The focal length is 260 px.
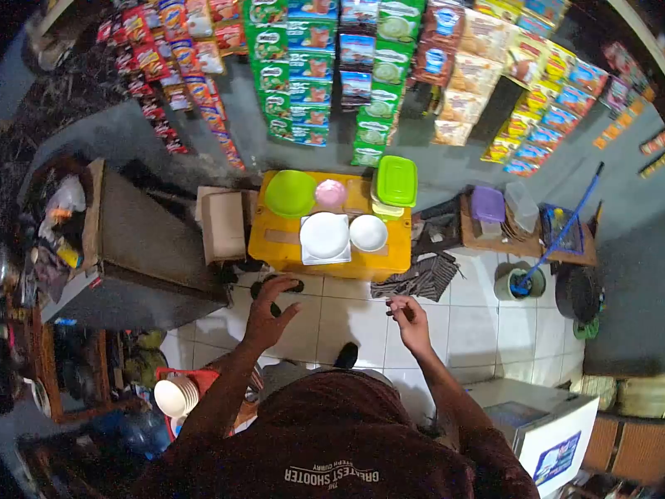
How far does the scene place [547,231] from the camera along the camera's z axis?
1.060 metres

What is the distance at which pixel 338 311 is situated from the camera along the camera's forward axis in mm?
1498

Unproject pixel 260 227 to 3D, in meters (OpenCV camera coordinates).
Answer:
(-0.329, -0.103, 1.141)

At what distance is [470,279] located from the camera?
5.060 ft

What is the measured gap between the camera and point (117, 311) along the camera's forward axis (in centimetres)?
113.9

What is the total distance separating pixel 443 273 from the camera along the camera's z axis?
154.7cm

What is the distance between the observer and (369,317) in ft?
4.734

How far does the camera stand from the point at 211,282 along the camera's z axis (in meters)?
1.428

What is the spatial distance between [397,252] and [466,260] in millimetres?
767

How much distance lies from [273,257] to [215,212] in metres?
0.534

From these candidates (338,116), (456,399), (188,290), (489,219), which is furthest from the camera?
(188,290)

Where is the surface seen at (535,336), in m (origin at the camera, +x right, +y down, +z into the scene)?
(1.567, 0.662, 1.428)

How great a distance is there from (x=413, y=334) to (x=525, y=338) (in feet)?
5.389

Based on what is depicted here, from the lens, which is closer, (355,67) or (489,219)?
(355,67)

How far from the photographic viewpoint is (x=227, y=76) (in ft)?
2.139

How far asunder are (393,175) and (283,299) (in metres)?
0.962

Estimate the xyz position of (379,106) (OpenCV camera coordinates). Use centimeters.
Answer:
(11.3, -35.3, 55.2)

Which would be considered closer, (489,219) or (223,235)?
(489,219)

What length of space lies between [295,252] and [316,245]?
0.121 meters

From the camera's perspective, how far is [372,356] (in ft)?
4.720

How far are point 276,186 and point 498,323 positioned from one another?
1.658m

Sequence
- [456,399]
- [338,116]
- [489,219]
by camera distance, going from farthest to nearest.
[489,219] → [338,116] → [456,399]
